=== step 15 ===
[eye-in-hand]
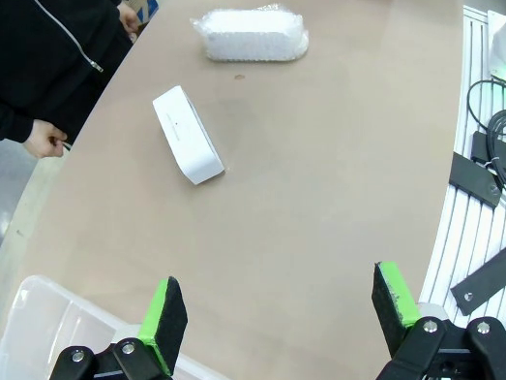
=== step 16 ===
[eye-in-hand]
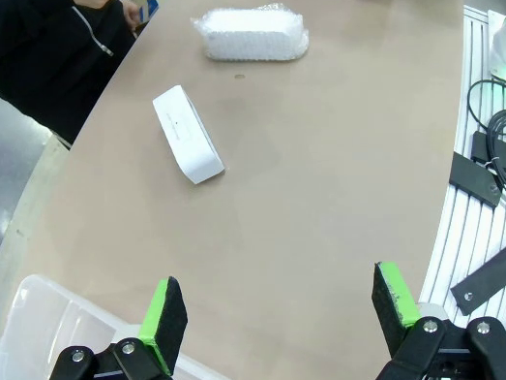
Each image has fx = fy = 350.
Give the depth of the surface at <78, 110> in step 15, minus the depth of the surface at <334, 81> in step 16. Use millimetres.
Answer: 186 mm.
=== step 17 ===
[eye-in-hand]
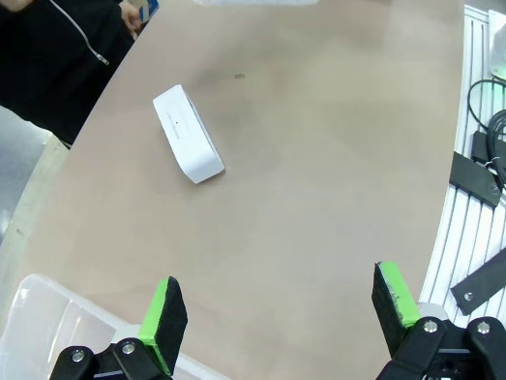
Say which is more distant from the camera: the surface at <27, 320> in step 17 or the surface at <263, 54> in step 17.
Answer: The surface at <263, 54> in step 17.
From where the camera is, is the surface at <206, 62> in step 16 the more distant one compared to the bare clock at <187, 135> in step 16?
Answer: Yes.
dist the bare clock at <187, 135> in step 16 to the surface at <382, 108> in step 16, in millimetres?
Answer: ~293 mm.
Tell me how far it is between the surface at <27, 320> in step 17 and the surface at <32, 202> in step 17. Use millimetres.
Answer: ~1498 mm.
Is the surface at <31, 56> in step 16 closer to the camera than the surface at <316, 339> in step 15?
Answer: No.
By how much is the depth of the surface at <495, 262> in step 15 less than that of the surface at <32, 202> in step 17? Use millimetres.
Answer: 1098 mm.
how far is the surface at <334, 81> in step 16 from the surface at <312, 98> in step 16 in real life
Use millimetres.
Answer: ~49 mm.
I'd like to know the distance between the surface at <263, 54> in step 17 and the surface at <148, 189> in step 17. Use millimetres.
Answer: ~290 mm.
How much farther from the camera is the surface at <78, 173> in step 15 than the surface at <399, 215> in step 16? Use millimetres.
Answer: 95 mm.
